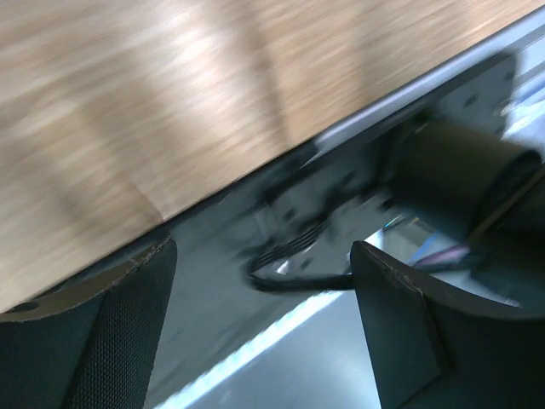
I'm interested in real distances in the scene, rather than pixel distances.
distance from the spot at pixel (349, 21) to the spot at pixel (306, 191) - 8.2 centimeters
the spot at pixel (349, 21) depth estimate - 15.0 centimeters
farther target (the spot at pixel (180, 120), the spot at pixel (533, 60)) - the spot at pixel (533, 60)
point-to-point distance the spot at pixel (180, 120)–the spot at pixel (287, 155) - 5.7 centimeters
lens-to-spot at pixel (306, 191) distance - 17.5 centimeters
